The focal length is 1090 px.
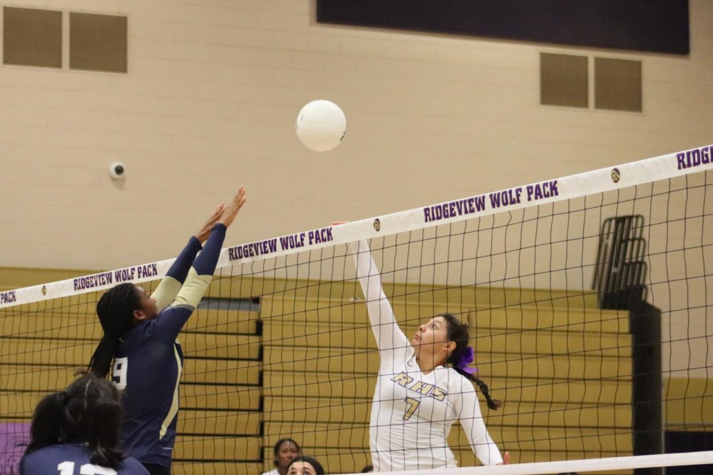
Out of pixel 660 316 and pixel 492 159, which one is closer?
pixel 660 316

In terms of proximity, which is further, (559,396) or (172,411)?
(559,396)

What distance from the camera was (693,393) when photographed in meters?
15.1

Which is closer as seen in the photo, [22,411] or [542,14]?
[22,411]

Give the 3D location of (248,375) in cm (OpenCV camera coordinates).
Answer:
(-123, 157, 1247)

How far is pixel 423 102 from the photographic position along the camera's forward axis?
14.8 metres

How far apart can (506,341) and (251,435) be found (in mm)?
3571

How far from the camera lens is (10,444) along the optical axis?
1163 cm

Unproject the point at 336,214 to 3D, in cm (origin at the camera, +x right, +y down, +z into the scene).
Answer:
(-26, -30, 1421)

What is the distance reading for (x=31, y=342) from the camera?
12007 mm

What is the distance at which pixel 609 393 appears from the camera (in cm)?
1362

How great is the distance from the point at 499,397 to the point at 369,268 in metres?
7.09

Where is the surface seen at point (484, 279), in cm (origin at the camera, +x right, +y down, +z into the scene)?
(173, 57, 1484)

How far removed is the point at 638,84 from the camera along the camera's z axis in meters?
15.7

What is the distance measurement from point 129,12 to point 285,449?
21.3ft

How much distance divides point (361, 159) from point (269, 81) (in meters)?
1.57

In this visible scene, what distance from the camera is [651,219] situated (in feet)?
52.0

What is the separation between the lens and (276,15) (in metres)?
14.3

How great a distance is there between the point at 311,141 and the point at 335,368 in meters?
5.89

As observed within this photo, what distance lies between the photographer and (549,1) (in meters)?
15.4

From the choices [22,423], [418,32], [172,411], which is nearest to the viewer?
[172,411]

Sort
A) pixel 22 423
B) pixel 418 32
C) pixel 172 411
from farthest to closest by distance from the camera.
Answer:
1. pixel 418 32
2. pixel 22 423
3. pixel 172 411

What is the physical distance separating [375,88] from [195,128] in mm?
2516
